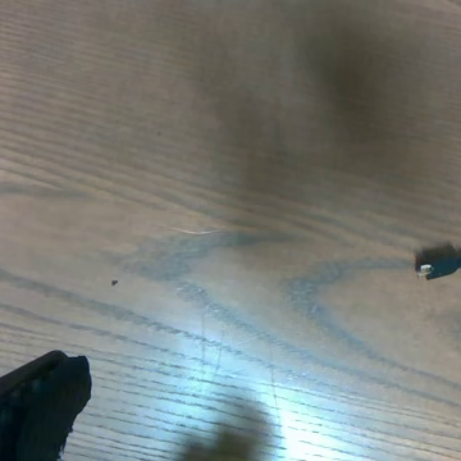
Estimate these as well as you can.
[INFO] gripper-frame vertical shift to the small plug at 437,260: down: 7.0 cm
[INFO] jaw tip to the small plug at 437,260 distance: 21.5 cm
